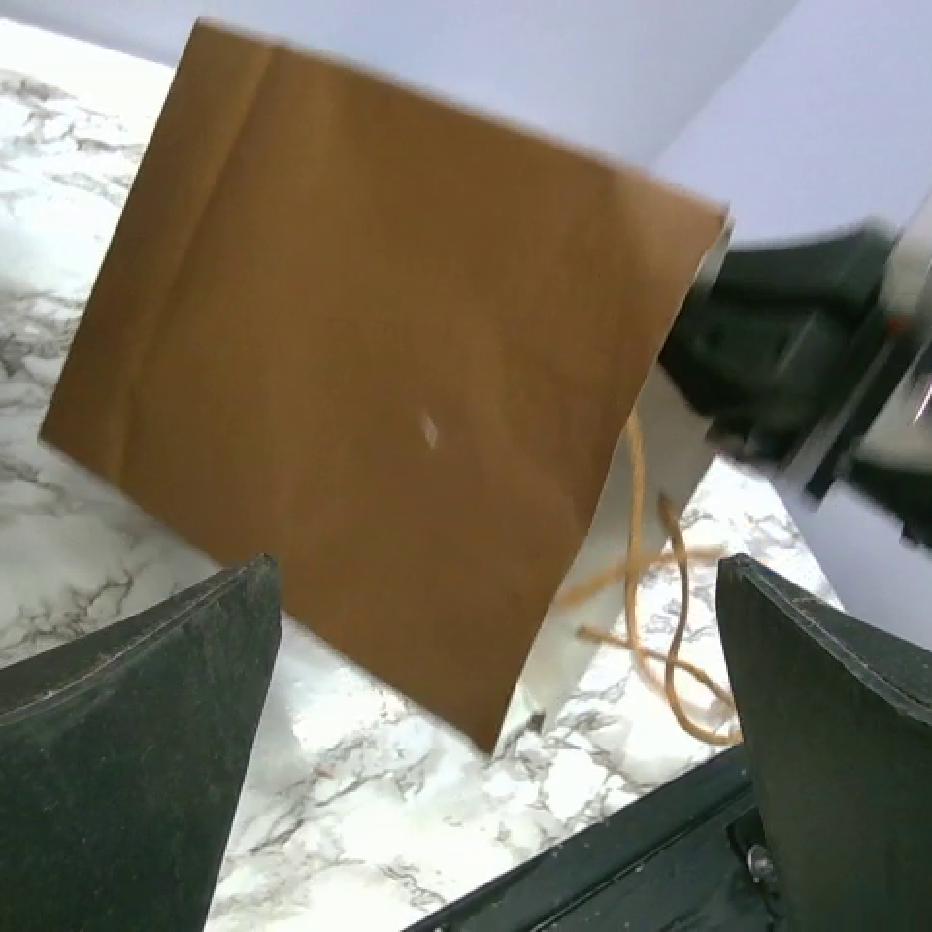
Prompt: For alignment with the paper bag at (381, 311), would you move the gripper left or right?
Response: left

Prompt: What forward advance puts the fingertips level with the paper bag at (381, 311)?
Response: 14.5 centimeters

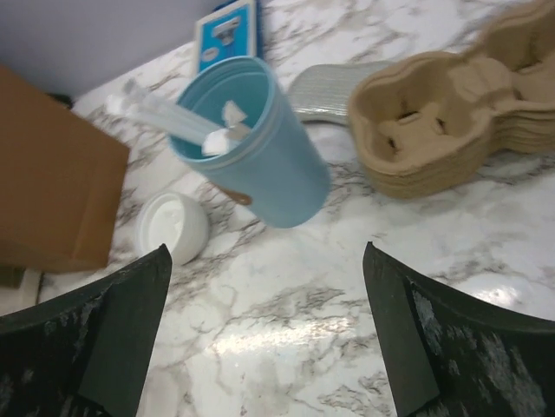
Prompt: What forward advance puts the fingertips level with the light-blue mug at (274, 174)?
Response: 13.7 centimeters

